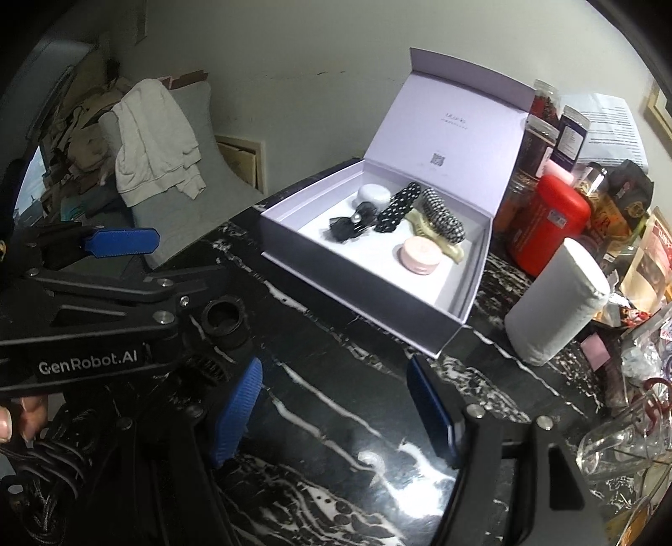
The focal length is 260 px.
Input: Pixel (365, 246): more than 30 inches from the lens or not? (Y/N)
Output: N
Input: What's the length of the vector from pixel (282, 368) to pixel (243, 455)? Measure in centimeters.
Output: 8.2 centimeters
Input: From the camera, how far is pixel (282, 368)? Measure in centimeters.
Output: 21.1 centimeters
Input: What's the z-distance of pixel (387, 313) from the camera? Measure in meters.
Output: 0.233 meters
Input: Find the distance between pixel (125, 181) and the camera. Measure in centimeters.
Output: 53.4 centimeters
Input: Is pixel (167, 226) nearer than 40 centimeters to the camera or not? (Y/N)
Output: N
